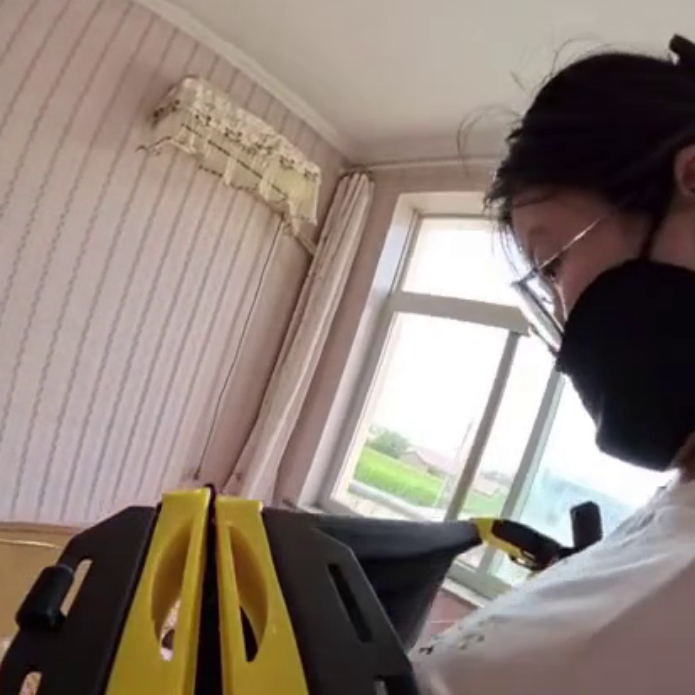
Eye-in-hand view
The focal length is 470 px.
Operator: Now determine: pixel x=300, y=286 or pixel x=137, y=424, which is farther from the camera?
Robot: Pixel x=300, y=286.
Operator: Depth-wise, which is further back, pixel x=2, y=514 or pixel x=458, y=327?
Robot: Pixel x=458, y=327.
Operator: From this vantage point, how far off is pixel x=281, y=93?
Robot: 2.55 m.
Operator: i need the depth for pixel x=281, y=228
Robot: 2.87 m.
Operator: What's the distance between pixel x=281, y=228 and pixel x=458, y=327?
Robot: 1.17 m.
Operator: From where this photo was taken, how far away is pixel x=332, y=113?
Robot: 2.72 m.
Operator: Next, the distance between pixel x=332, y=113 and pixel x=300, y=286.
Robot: 1.08 m.
